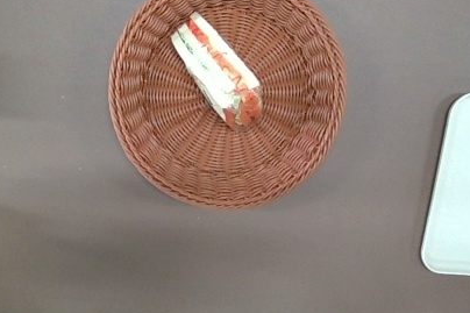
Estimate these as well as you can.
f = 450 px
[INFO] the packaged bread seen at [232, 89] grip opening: 56 millimetres
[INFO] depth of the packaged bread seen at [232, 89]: 489 millimetres
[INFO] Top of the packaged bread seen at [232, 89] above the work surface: 122 millimetres
